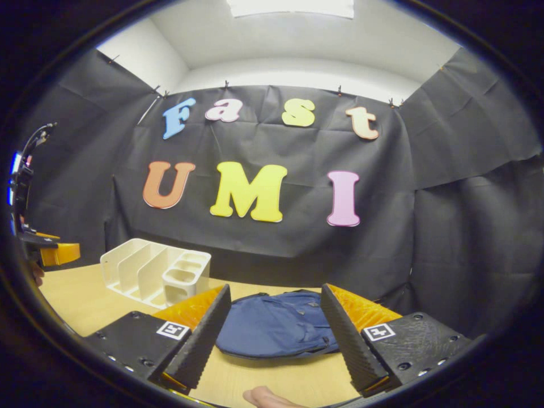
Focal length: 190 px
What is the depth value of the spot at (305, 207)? 89.3 centimeters
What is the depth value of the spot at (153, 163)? 97.4 centimeters
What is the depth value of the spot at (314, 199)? 89.7 centimeters
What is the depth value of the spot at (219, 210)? 91.3 centimeters
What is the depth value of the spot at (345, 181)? 90.0 centimeters
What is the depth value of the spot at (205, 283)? 54.5 centimeters
